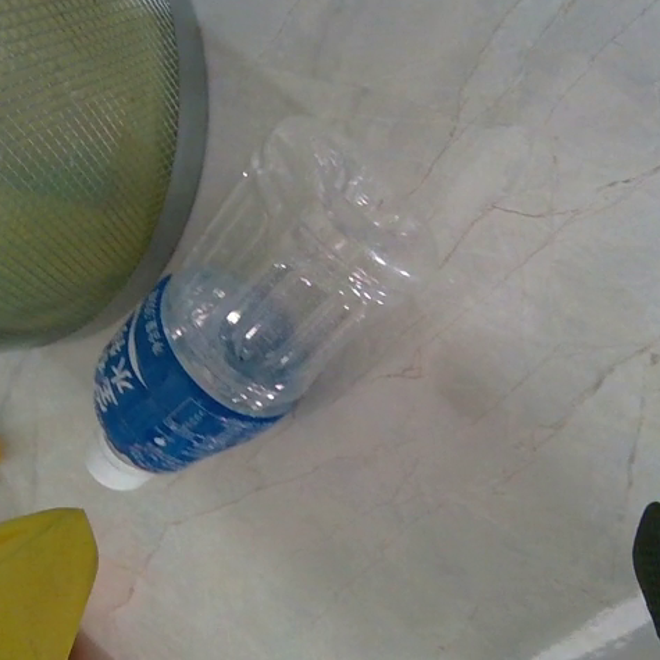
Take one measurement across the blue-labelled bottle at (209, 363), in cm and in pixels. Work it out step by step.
True span ≈ 15.9 cm
Endpoints: (105, 484), (372, 177)
Apparent span = √((372 − 105)² + (484 − 177)²) = 407 px
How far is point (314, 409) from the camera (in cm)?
21.8
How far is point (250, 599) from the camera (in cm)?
23.8
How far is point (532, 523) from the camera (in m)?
0.187
